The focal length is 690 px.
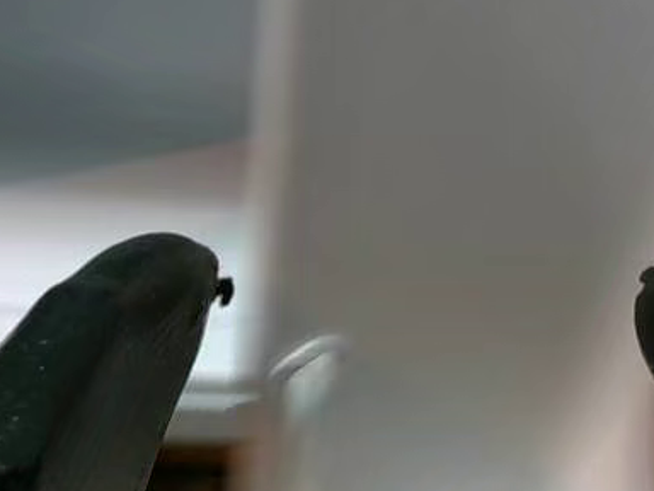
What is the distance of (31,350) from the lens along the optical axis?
6.6 centimetres

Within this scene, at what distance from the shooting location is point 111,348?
6.8 centimetres

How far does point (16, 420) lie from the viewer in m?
0.059

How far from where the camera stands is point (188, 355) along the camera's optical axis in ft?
0.318

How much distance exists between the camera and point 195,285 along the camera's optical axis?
95 millimetres

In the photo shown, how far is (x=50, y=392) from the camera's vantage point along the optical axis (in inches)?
2.43

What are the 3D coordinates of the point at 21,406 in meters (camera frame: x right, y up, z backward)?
(-0.026, -0.013, -0.060)

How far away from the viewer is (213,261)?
4.12 inches

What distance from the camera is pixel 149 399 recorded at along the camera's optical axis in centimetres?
8.0

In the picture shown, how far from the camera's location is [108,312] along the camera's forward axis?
71mm
